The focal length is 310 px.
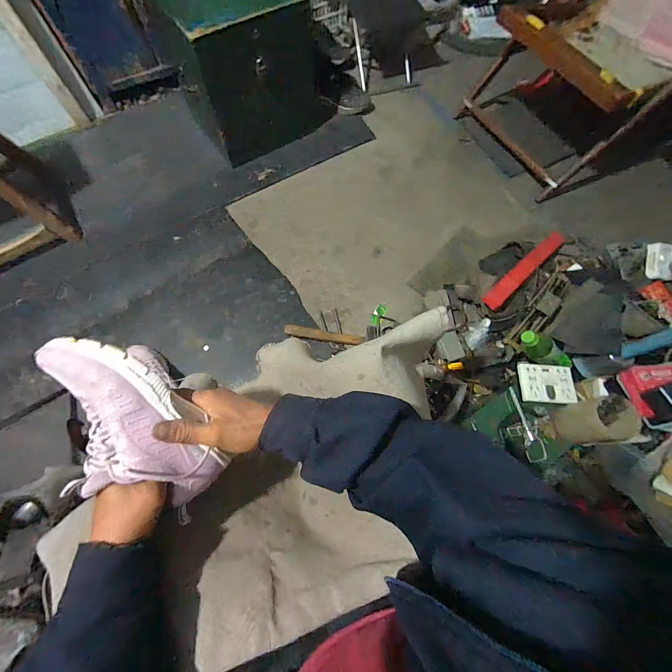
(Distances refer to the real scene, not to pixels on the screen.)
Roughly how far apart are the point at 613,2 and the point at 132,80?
144.8 cm

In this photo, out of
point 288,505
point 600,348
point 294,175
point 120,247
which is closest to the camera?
point 288,505

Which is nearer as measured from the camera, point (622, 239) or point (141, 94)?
point (622, 239)

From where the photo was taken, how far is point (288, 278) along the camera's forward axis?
921 millimetres

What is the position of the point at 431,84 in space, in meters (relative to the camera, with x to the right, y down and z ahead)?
(0.358, -0.940, 1.177)

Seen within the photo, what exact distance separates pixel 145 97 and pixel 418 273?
1106 mm

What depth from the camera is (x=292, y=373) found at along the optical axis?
1.662 ft

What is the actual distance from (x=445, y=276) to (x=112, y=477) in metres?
0.906

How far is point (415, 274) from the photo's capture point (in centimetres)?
93.8

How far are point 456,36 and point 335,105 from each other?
0.549 m

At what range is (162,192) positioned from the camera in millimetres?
1056

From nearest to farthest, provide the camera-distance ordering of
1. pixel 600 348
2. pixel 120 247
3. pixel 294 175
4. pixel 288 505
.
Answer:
1. pixel 288 505
2. pixel 600 348
3. pixel 120 247
4. pixel 294 175

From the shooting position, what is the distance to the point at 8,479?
700mm

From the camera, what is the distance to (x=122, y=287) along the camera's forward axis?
885mm

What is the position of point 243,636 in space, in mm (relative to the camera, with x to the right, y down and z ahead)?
(-90, 291, 305)

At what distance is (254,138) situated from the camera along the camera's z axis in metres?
0.972

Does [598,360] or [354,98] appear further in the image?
[354,98]

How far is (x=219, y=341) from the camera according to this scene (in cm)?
83.3

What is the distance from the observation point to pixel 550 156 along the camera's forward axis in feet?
3.510

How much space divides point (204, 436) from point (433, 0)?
153.6 centimetres

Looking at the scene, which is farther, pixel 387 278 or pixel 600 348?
pixel 387 278

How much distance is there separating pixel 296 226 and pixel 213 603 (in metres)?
0.916

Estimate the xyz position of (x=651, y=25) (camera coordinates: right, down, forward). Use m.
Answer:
(0.825, -0.811, 0.822)
